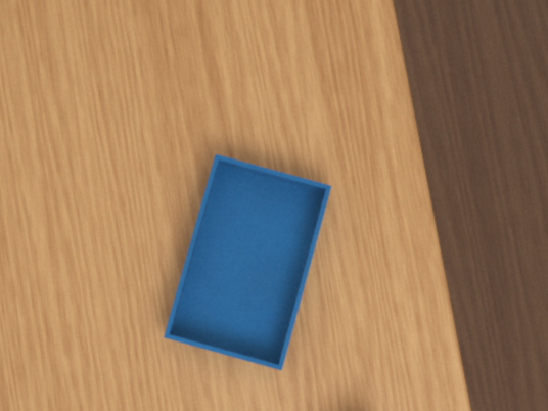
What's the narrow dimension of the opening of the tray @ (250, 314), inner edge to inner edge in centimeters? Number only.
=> 7.1
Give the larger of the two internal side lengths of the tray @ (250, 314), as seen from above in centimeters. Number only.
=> 11.5
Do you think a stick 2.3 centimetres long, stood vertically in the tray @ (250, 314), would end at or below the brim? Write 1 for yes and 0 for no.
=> 0
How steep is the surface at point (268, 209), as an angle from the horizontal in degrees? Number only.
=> 0
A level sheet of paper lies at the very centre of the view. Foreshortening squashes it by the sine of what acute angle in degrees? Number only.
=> 82
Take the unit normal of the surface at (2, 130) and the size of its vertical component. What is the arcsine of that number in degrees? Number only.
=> 90
